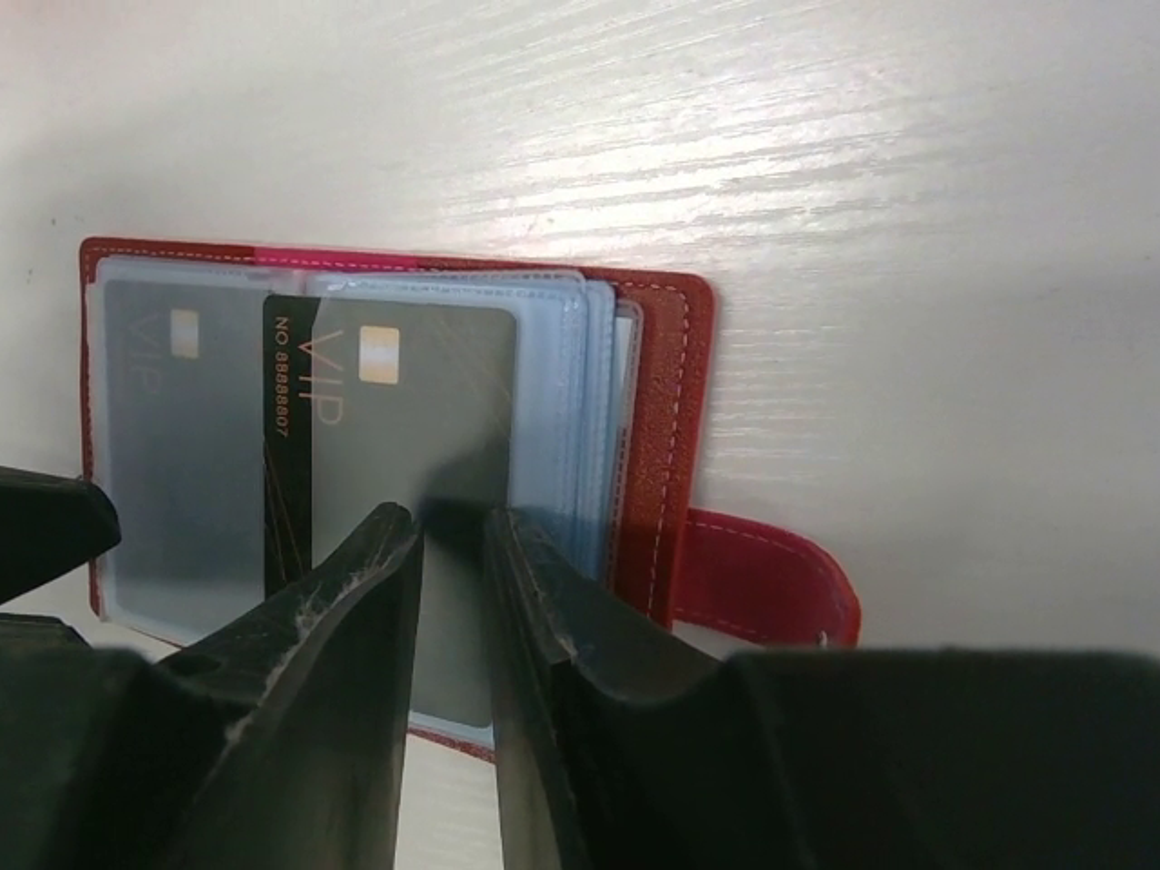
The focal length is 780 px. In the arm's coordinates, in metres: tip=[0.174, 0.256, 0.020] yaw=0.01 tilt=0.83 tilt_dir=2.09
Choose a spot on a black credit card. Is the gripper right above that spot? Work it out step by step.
Black credit card: pixel (388, 372)
Going straight down, the gripper lands at: (462, 521)
Offset right in the image ≈ -0.017 m
Offset up in the image ≈ 0.028 m
Image right, in the arm's axes = (cos(yaw), sin(yaw)) = (cos(0.01), sin(0.01)) = (1.000, 0.010)
Image up, in the arm's axes = (-sin(yaw), cos(yaw)) = (-0.010, 1.000)
Move = offset right × image right + offset up × image up = -0.017 × (1.000, 0.010) + 0.028 × (-0.010, 1.000) = (-0.017, 0.028) m
Goal = tip + move = (0.174, 0.256) + (-0.017, 0.028) = (0.157, 0.284) m
Distance to move = √((-0.017)² + 0.028²) = 0.033 m
Lined up (within 0.02 m)? 0.033 ≥ 0.02, so no
